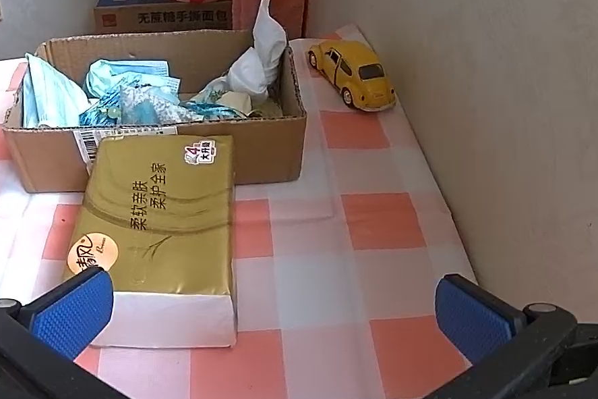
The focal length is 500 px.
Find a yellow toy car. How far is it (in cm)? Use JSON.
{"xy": [351, 65], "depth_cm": 47.2}
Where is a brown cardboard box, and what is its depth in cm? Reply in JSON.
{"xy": [268, 148], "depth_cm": 36.9}
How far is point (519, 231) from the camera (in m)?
0.285
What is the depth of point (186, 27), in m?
1.133
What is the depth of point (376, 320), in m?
0.303
